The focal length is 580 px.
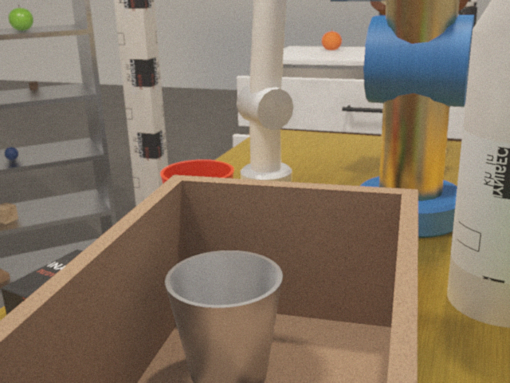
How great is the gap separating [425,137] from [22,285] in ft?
1.401

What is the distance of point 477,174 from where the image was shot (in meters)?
0.458

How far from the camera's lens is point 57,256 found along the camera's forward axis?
6.924ft

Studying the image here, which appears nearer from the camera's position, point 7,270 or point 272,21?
point 272,21

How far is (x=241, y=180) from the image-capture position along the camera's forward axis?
18.80 inches

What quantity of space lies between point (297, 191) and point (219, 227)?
0.076 metres

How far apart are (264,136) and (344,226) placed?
0.306 metres

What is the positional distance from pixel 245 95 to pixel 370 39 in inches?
7.67

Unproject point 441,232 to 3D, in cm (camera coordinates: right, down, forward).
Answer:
(20.5, 4.5, 64.2)

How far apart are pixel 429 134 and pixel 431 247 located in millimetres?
121

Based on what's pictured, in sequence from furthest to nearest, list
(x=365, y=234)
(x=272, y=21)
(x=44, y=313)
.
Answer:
(x=272, y=21), (x=365, y=234), (x=44, y=313)

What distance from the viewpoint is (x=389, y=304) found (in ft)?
1.552

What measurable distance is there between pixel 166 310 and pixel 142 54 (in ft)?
5.074

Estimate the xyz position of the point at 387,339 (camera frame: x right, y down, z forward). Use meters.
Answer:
(0.105, 0.117, 0.465)

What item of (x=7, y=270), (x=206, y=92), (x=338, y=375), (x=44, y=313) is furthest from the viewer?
(x=206, y=92)

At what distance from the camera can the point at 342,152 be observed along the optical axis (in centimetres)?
96.0

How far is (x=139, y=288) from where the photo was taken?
1.366 ft

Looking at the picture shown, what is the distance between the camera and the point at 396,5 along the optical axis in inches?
23.07

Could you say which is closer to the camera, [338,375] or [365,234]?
[338,375]

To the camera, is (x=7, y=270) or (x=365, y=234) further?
(x=7, y=270)

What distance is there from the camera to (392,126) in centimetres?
64.0

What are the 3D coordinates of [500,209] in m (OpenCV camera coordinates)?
(0.189, 0.014, 0.452)

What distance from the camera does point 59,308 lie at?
320 millimetres
